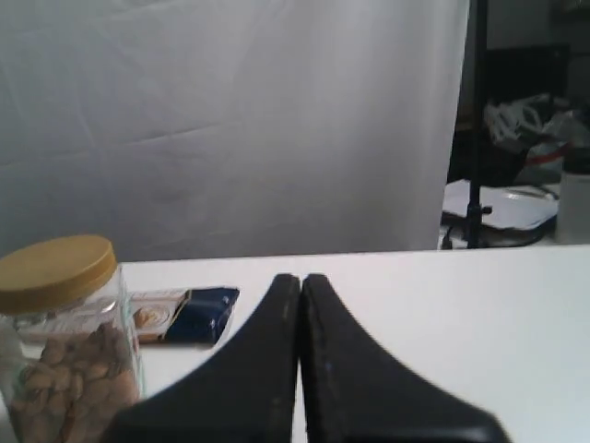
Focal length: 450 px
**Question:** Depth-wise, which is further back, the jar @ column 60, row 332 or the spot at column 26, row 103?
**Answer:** the spot at column 26, row 103

